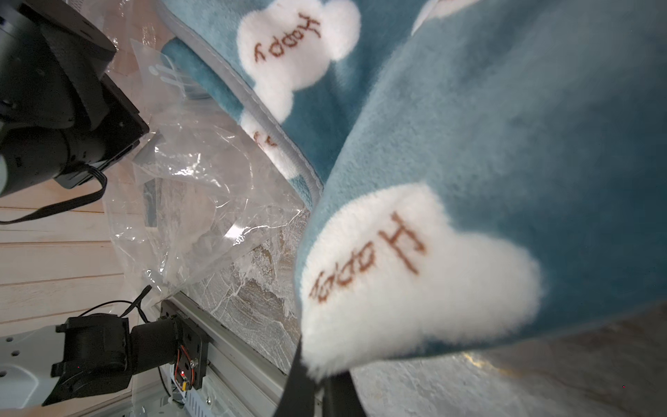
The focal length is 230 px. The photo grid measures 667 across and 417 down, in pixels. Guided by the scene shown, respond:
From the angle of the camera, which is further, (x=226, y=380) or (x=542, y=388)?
(x=226, y=380)

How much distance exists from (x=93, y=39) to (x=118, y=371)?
38.9cm

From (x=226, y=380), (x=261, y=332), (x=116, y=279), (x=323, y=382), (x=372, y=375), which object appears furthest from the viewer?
(x=116, y=279)

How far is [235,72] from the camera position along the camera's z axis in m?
0.126

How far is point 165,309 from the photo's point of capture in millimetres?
459

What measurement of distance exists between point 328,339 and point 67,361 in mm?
406

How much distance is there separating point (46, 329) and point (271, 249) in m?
0.306

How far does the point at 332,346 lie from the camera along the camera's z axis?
7.5cm

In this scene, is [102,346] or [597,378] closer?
[597,378]

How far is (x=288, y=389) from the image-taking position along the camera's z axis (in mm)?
64

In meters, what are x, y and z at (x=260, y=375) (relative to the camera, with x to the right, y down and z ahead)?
(-0.066, 0.174, 0.256)

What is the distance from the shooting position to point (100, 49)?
0.163 metres

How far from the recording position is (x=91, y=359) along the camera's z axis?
12.00 inches

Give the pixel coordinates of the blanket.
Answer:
(468, 144)

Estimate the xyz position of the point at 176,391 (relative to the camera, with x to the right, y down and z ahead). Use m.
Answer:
(-0.269, 0.325, 0.436)

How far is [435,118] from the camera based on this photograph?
0.075 meters

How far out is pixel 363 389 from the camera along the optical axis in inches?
6.59

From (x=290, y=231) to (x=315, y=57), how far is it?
15.0cm
